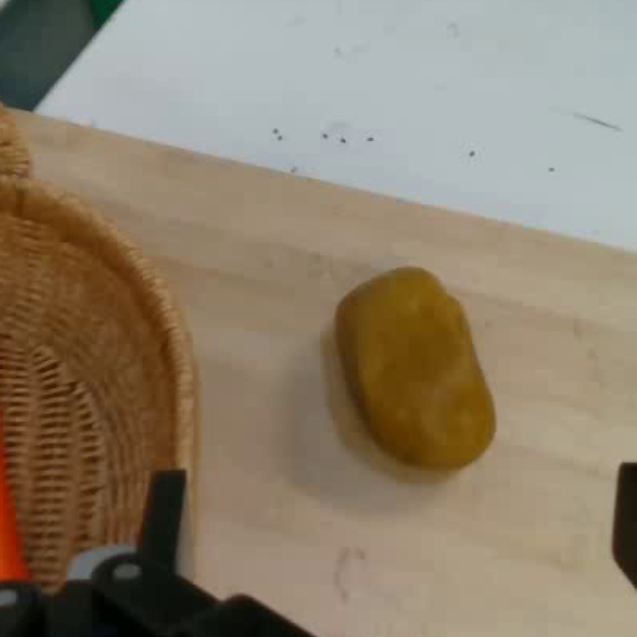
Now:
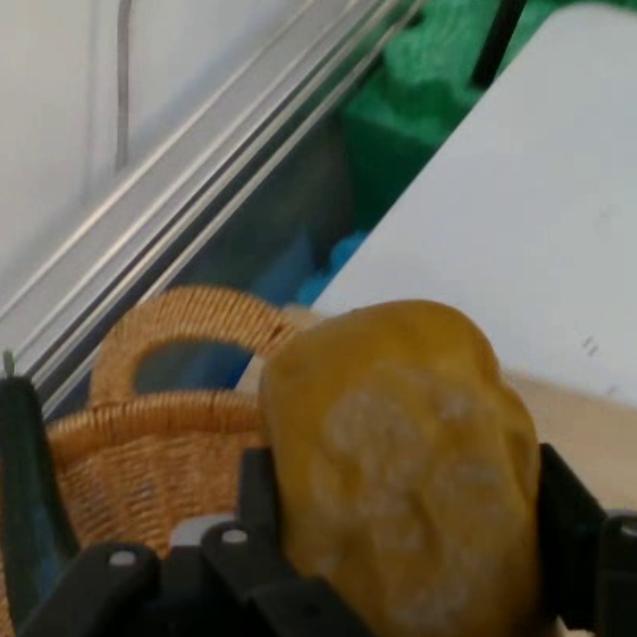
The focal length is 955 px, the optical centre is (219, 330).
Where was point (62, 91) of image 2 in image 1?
out of view
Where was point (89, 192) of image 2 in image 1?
out of view
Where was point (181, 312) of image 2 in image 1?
out of view
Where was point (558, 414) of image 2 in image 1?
[248, 187]
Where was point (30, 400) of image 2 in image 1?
out of view
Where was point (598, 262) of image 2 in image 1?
[290, 62]
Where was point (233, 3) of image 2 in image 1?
out of view
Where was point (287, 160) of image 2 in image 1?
out of view
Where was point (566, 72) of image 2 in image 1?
out of view
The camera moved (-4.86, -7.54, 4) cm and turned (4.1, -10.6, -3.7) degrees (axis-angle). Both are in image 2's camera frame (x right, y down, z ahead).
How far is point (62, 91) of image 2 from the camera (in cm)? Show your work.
Same point in image 1: out of view, so can't triangulate
Depth ≈ 59.4 cm
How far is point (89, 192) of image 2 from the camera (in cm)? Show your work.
Same point in image 1: out of view, so can't triangulate
Depth ≈ 65.6 cm
